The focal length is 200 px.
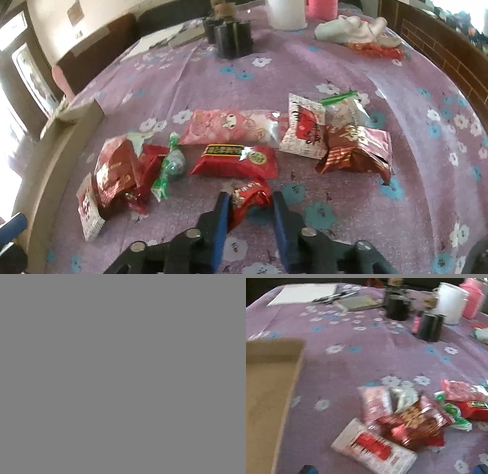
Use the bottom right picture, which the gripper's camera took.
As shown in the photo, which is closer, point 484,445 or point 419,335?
point 484,445

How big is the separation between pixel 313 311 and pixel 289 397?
337 mm

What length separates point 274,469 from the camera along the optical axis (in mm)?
128

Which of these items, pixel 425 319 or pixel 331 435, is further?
pixel 425 319

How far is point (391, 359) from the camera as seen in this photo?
322 millimetres

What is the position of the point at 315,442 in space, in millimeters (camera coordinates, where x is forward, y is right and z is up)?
(192, -55, -66)

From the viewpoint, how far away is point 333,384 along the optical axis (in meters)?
0.26

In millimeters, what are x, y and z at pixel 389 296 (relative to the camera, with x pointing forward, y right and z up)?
(462, 50, 199)

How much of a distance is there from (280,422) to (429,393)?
199mm

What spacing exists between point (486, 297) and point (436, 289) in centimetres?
50.0

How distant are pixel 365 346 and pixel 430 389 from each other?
0.14 meters

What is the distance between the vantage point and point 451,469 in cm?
17.7

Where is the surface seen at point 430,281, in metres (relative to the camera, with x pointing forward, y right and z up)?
(1.413, 0.474, 0.791)

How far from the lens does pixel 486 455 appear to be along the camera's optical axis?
192 mm

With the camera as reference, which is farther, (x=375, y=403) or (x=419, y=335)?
(x=419, y=335)

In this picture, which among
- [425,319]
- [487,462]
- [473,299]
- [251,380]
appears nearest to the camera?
[487,462]

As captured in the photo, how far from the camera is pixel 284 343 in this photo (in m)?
0.28

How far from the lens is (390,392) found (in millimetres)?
250

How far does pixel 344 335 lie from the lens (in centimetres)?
37.0

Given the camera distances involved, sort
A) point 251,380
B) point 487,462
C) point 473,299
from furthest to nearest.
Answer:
point 473,299, point 251,380, point 487,462

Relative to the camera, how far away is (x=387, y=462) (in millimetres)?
167

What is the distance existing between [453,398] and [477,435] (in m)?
0.06

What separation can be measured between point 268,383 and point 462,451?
0.863 ft
